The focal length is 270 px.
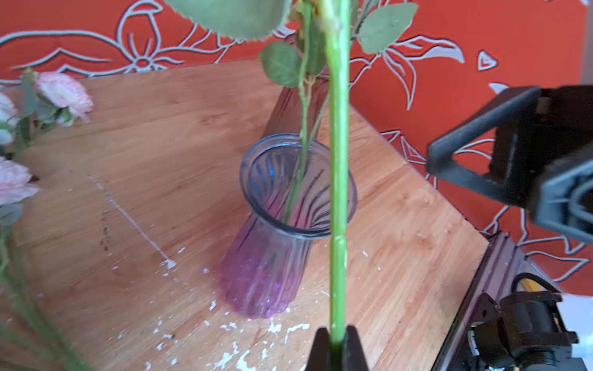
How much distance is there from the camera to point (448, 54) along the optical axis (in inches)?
22.68

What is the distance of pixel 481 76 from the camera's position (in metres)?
0.54

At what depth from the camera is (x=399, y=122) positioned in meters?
0.72

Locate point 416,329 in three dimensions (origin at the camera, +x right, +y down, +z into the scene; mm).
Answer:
(196, 219, 407)

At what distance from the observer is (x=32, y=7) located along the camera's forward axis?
44.2cm

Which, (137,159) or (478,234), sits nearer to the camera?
(137,159)

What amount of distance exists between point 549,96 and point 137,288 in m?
0.43

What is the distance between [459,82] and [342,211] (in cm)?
66.7

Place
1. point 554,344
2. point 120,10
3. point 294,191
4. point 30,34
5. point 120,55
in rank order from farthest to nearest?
point 120,55, point 120,10, point 30,34, point 554,344, point 294,191

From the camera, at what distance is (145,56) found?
0.58 metres

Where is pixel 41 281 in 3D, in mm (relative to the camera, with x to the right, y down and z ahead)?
(-277, 99, 334)

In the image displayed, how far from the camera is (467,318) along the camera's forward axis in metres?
0.44

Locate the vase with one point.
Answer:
[289, 223]

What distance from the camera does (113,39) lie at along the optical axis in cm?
52.6

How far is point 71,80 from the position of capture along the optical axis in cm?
43.5

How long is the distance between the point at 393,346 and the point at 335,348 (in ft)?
1.24

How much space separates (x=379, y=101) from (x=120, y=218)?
0.65 meters

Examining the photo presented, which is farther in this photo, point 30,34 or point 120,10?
point 120,10
